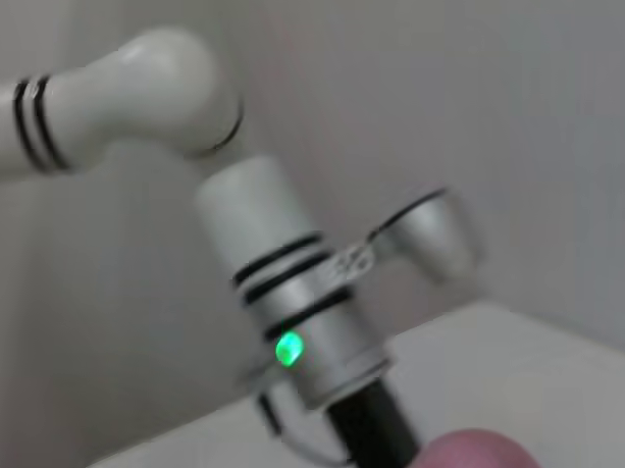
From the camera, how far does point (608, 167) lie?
57.7cm

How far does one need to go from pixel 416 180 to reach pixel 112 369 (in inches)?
28.67

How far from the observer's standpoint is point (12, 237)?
1130mm

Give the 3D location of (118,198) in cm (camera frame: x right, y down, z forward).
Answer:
(-35.0, -6.5, 112.6)

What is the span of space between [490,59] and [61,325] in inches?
36.49

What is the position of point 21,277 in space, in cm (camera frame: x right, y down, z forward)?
(-53.5, 8.1, 115.7)

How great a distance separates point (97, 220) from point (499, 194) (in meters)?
0.73

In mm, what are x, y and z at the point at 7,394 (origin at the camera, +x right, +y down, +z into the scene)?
(-596, 313, 1228)

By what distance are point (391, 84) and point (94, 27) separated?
21.47 inches

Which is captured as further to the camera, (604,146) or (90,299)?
(90,299)

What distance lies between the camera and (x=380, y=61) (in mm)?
855

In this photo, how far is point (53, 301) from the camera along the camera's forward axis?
1.18 m

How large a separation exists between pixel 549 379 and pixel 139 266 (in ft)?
2.51

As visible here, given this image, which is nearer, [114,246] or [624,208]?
[624,208]

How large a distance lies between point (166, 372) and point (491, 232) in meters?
0.75

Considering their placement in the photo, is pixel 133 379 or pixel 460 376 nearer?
pixel 460 376

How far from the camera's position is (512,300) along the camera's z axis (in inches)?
31.10

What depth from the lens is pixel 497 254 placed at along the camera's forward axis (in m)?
0.78

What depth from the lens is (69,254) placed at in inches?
45.29

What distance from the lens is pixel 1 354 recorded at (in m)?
1.20

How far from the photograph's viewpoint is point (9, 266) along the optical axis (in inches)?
45.14
